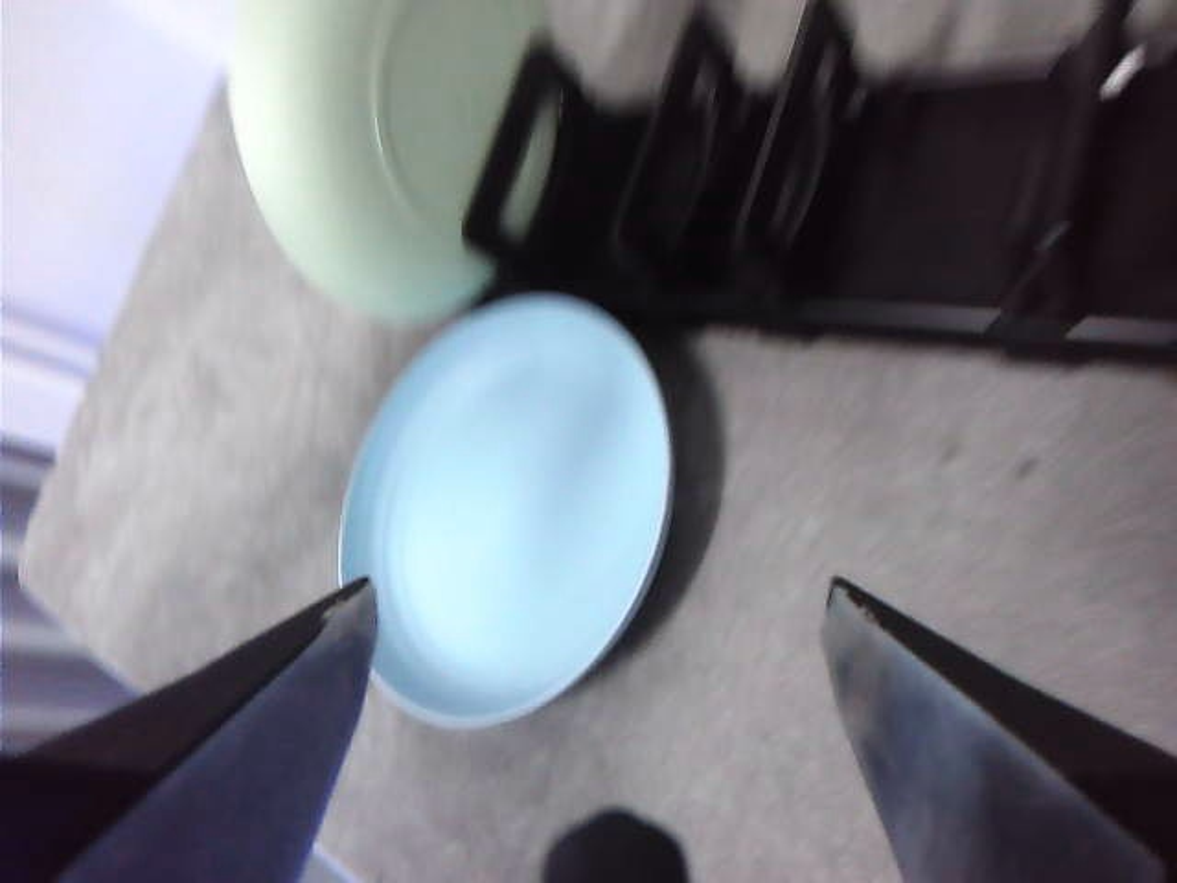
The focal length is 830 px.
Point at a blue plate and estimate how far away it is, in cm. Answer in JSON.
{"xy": [508, 504], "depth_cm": 40.6}
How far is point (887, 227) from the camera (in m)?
0.320
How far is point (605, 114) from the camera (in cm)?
42.2
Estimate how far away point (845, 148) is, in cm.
33.2
